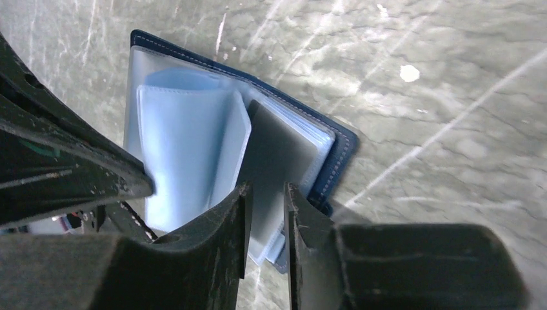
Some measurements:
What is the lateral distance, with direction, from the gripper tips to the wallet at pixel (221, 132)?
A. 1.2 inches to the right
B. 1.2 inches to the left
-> B. 1.2 inches to the left
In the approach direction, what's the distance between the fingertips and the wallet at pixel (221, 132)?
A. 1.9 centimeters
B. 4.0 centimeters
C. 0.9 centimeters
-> B. 4.0 centimeters
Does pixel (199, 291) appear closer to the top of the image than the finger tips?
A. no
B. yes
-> A. no
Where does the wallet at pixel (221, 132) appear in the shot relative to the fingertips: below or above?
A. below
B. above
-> B. above
